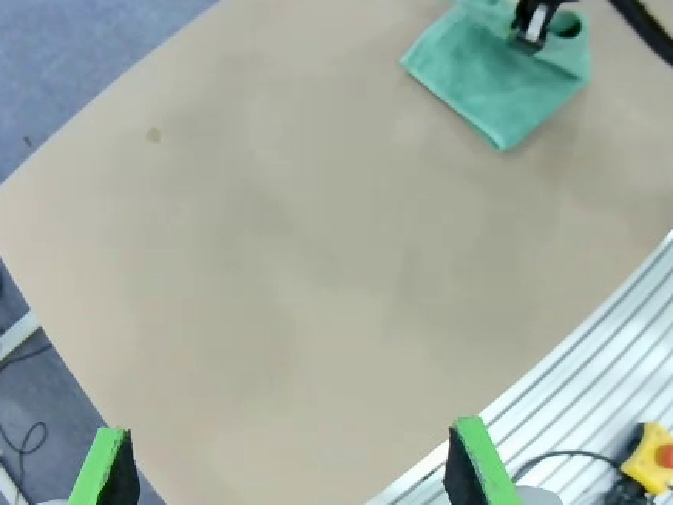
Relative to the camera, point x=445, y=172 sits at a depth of 25.0 in.
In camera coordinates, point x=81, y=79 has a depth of 64.4 in.
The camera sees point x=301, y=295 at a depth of 24.3 in.
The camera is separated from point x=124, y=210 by 25.2 in.
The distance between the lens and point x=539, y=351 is 23.5 in.
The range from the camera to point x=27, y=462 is 57.7 in.
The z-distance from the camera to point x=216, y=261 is 24.7 in.
